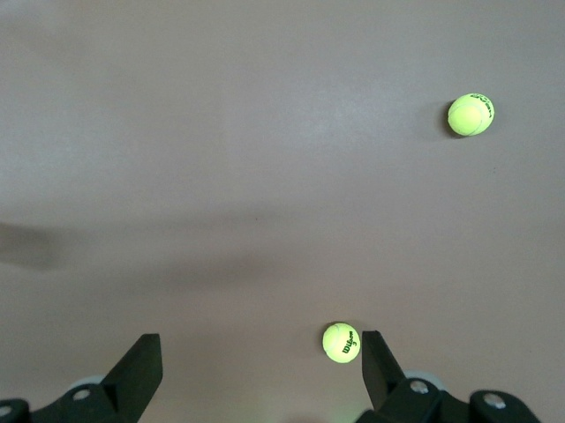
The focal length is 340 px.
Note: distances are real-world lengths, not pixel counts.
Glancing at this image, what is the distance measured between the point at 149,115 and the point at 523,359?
0.851 m

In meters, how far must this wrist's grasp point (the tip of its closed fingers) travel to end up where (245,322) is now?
0.529

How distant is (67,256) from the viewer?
0.650 m

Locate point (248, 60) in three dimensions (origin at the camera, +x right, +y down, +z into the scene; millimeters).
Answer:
(-62, -261, 582)

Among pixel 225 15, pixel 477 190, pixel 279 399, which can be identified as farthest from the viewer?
pixel 279 399

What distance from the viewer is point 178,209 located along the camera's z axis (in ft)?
2.067

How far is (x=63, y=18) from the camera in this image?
577 millimetres

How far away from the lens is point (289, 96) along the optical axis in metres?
0.591

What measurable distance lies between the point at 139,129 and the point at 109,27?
0.577 feet

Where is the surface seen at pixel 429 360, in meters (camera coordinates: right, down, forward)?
(0.287, 0.294, 0.672)

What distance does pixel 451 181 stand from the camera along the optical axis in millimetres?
610

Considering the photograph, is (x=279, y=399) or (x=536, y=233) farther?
(x=279, y=399)

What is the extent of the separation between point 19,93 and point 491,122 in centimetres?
83.1

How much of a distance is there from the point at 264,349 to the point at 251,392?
0.102m

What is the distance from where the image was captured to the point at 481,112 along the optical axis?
534 millimetres

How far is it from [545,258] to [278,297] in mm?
504

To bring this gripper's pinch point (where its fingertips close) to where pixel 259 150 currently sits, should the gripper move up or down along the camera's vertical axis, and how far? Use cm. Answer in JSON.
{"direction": "up", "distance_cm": 17.1}

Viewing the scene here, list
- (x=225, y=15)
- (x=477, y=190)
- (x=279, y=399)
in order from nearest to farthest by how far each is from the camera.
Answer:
(x=225, y=15), (x=477, y=190), (x=279, y=399)

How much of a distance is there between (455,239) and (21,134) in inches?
32.08

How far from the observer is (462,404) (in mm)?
103

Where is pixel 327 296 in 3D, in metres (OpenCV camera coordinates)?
(0.083, 0.160, 0.653)

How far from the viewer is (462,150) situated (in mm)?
600

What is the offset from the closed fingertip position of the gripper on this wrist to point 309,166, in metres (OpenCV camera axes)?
(0.055, -0.143, 0.447)

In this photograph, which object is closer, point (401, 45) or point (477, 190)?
point (401, 45)

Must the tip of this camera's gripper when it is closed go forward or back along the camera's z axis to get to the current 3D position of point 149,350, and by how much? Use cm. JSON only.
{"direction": "back", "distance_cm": 2.7}

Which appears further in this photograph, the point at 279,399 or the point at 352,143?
the point at 279,399

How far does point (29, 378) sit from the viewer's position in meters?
0.697
